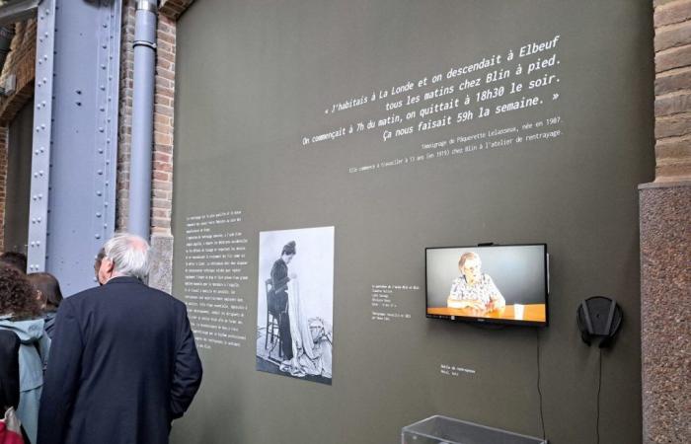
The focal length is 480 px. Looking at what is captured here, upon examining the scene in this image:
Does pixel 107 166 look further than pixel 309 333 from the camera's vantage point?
Yes

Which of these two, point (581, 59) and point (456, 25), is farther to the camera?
point (456, 25)

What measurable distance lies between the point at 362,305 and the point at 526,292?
1.05m

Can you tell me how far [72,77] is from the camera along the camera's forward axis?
4.42 metres

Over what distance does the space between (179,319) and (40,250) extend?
259cm

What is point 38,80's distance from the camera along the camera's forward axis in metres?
4.38

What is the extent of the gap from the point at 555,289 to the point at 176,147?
3.61 metres

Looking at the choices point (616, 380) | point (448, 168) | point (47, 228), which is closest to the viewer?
point (616, 380)

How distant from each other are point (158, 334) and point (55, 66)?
128 inches

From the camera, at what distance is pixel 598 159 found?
2.07 meters

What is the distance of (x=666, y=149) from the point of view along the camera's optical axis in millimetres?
1698

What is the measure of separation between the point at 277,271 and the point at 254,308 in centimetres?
39

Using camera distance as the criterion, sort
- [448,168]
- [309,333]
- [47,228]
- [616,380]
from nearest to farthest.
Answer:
1. [616,380]
2. [448,168]
3. [309,333]
4. [47,228]

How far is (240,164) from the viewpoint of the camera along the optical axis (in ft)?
12.6

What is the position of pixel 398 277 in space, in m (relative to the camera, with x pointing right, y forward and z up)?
(0.30, 2.72, -0.31)

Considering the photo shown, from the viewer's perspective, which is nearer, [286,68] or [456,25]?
[456,25]

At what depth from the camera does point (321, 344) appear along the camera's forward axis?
3.08 meters

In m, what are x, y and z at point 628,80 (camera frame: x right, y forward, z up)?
(1.17, 2.01, 0.59)

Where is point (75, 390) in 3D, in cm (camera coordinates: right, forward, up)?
(-121, 216, -75)

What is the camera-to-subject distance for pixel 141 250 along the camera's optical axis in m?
2.43

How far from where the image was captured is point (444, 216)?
2562 mm

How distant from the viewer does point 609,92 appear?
2055 millimetres

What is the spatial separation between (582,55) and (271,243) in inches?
89.0
